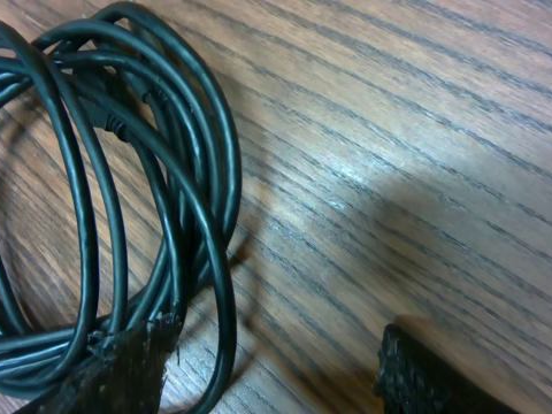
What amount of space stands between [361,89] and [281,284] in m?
0.063

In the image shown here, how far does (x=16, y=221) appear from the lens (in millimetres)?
143

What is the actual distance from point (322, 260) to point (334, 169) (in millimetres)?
27

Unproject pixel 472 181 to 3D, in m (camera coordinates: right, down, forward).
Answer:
(0.053, -0.007, 0.100)

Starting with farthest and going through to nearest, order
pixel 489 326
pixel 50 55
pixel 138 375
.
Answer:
pixel 50 55, pixel 489 326, pixel 138 375

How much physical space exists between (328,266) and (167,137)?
0.063 metres

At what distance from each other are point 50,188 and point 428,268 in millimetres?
134

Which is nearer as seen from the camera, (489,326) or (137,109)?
(489,326)

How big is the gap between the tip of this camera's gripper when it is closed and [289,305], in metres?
0.019

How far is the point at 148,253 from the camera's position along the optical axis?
0.126 m

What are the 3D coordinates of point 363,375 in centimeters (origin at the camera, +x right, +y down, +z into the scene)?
(2.5, 4.8, 10.6)

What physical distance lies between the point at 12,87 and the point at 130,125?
0.182 feet

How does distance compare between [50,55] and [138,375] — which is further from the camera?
[50,55]

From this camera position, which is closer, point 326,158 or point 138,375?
point 138,375

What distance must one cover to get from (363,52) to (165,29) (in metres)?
0.060

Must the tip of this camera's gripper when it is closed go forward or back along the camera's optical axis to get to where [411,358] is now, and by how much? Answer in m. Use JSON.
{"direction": "back", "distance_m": 0.021}

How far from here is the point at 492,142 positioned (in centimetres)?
10.0

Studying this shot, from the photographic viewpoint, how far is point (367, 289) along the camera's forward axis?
10.6 centimetres

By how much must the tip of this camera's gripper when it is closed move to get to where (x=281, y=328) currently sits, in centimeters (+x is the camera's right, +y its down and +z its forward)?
(0.2, 0.2, 1.8)

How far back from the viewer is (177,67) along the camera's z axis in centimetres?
11.1

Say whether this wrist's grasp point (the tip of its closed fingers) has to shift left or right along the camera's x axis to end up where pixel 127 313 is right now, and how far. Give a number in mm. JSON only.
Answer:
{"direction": "left", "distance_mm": 45}

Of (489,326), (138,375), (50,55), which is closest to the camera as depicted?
(138,375)

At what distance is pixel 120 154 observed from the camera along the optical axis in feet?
0.432

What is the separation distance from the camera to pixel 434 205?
103mm

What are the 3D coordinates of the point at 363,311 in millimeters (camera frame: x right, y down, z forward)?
(25, 30, 107)

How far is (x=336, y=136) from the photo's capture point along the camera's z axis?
0.365 ft

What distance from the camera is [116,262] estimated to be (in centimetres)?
10.7
